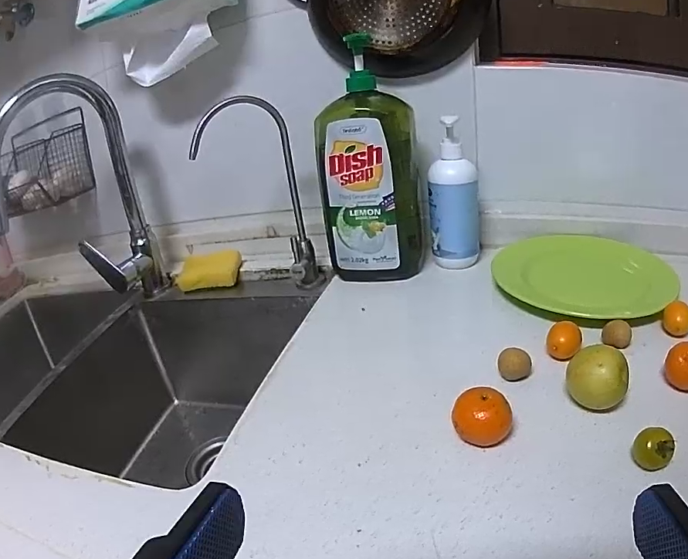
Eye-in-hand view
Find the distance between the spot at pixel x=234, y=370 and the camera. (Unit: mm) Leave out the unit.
709
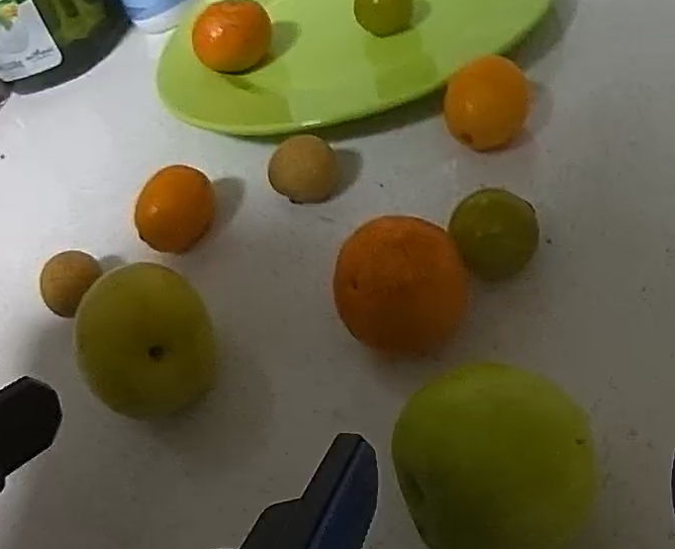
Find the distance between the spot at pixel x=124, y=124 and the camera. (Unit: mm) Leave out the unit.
342
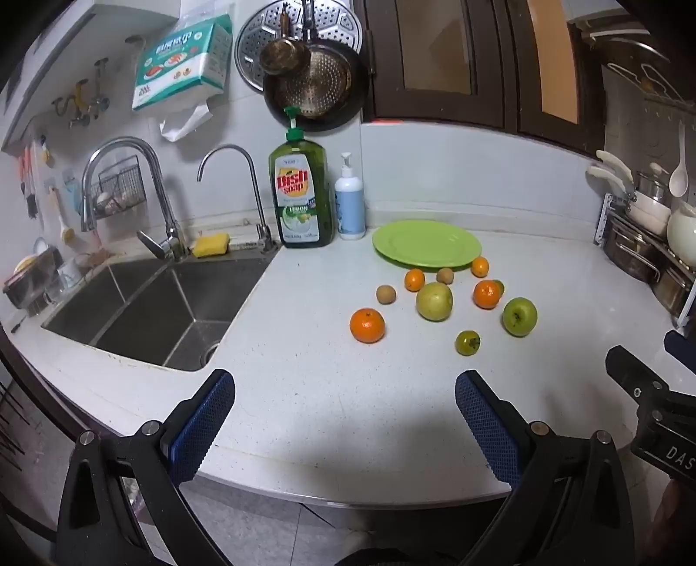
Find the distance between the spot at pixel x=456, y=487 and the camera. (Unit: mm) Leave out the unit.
167
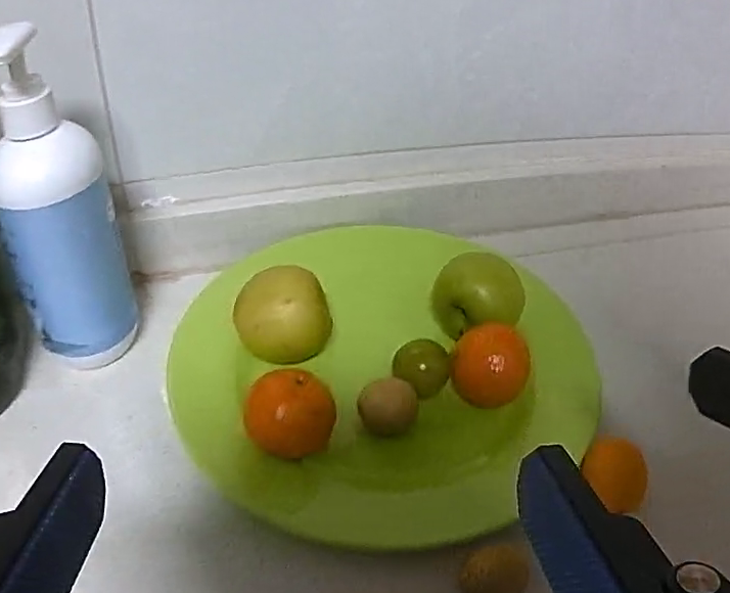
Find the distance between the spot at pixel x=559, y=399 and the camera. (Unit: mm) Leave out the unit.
303
